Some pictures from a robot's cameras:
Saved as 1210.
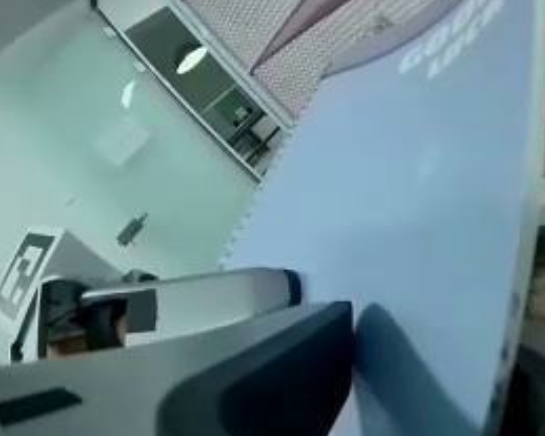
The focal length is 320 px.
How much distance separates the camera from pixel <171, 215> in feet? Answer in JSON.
{"result_ft": 6.7}
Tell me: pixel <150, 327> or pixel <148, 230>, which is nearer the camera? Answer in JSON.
{"result": "pixel <150, 327>"}
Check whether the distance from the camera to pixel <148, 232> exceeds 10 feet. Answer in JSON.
{"result": false}
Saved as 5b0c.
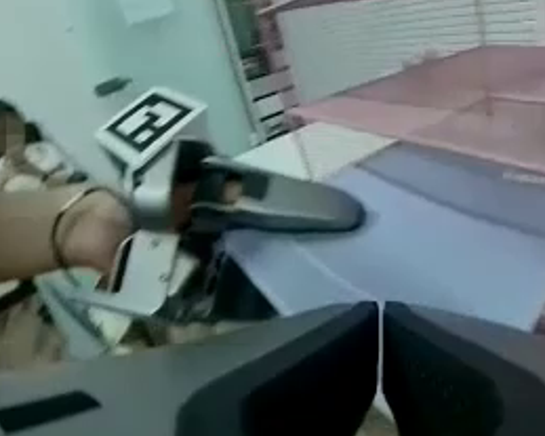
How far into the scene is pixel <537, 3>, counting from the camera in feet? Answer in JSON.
{"result_ft": 1.2}
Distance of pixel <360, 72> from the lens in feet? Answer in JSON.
{"result_ft": 3.1}
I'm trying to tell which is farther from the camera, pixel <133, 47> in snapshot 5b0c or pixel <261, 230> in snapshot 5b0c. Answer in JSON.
{"result": "pixel <133, 47> in snapshot 5b0c"}
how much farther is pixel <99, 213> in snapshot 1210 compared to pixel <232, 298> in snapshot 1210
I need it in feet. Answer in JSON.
{"result_ft": 5.7}
